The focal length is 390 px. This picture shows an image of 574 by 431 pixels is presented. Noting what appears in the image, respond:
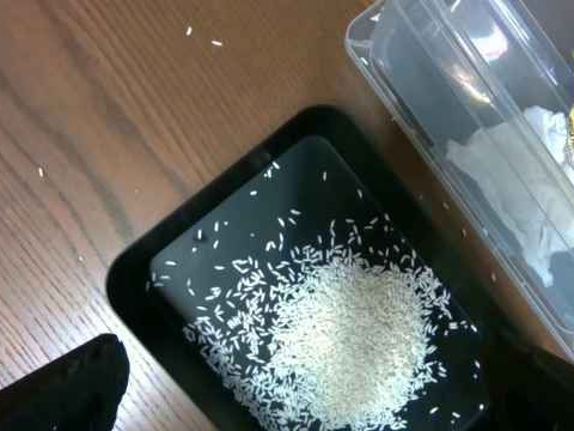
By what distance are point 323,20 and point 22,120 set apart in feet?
0.737

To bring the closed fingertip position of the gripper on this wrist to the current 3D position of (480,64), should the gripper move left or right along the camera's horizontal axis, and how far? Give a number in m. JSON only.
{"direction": "right", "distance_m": 0.096}

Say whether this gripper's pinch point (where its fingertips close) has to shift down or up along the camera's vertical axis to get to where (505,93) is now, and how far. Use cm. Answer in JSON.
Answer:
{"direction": "up", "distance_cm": 9.7}

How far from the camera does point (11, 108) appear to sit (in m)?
0.268

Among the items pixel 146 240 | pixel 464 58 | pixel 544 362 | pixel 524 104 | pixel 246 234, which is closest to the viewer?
pixel 544 362

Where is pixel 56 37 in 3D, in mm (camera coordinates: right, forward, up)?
(-160, 273, 123)

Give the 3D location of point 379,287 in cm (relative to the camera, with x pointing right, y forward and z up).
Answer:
(6.9, 28.4, -5.4)

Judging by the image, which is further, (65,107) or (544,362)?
(65,107)

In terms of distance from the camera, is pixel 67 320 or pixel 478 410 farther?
pixel 478 410

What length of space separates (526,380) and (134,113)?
0.274 metres

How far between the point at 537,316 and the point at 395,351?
12.2 cm

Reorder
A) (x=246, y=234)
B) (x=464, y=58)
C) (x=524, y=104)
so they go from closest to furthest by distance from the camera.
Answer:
(x=464, y=58)
(x=246, y=234)
(x=524, y=104)

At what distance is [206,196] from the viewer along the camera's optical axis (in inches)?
10.40

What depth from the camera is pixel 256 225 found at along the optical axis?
27.8 centimetres

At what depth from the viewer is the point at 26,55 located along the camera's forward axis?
0.271 m

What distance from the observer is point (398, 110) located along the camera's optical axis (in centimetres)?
29.1

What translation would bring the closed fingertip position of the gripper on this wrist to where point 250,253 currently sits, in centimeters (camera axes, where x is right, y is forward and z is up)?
(-2.8, 18.2, 0.7)

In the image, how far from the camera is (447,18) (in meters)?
0.192

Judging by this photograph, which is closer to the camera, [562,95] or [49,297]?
[49,297]

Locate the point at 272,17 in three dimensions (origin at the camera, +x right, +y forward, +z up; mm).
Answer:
(-11, 289, 147)

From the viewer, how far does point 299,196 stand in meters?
0.282

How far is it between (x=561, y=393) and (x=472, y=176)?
0.235 m

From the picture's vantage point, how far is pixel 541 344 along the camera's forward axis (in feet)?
0.981

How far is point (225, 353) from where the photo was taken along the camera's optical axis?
10.74 inches

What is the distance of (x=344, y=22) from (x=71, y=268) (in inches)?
10.48

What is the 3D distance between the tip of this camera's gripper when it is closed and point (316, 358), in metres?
0.197

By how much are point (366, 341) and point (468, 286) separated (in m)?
0.088
